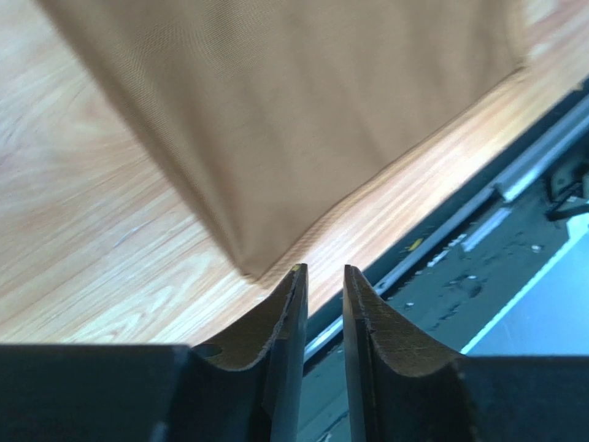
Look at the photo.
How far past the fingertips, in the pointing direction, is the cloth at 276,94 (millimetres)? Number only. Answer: 97
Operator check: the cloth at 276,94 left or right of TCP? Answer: left
